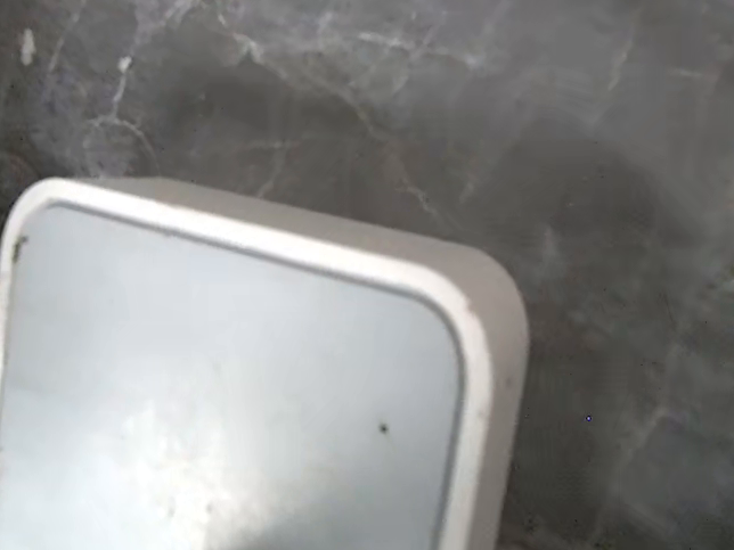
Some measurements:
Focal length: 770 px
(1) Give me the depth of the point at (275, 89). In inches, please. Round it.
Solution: 4 in
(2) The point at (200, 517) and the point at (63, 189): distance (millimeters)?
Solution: 43 mm
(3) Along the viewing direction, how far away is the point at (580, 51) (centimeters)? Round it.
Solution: 9 cm
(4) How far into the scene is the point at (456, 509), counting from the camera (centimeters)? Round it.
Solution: 8 cm
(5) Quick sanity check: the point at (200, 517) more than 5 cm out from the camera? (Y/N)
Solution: Y
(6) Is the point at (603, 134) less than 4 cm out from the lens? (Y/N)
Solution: N
